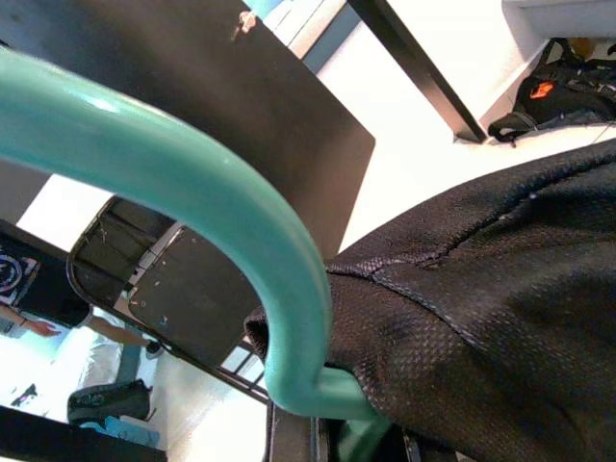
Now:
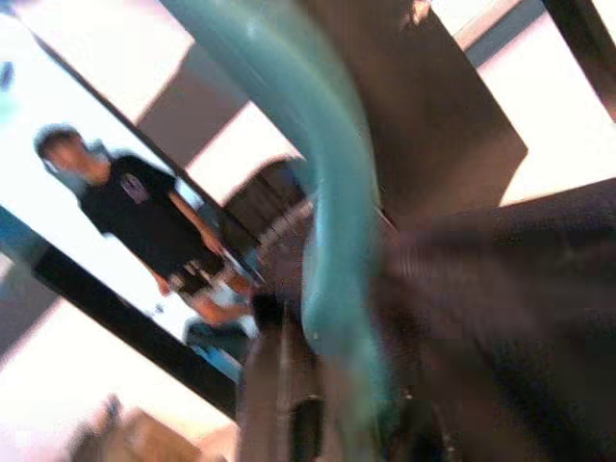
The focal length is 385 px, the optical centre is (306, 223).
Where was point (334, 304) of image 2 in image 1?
moved
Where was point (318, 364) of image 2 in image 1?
on the gripper
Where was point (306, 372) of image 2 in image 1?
on the gripper
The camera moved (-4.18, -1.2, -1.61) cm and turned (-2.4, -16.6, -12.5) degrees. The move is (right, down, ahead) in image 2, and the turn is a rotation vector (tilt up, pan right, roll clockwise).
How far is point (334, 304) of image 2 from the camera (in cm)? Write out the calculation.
Match in image 1: it moved, so can't triangulate
Depth ≈ 6.9 cm
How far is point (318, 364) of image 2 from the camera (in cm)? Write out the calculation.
Match in image 1: it moves with the camera, so can't triangulate
Depth ≈ 6.9 cm
